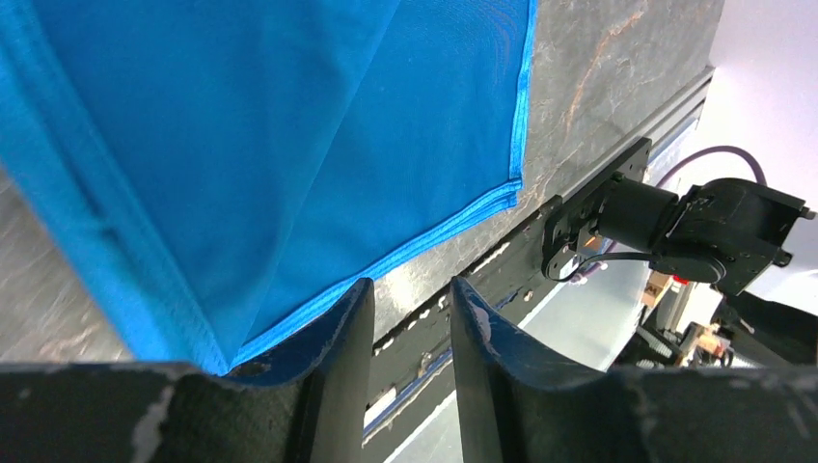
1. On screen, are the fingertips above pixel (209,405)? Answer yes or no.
Yes.
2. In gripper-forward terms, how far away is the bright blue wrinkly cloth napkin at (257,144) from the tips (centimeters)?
Approximately 4.3 centimeters.
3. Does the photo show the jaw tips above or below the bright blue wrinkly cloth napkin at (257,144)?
Below.
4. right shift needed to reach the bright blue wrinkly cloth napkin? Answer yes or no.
No.
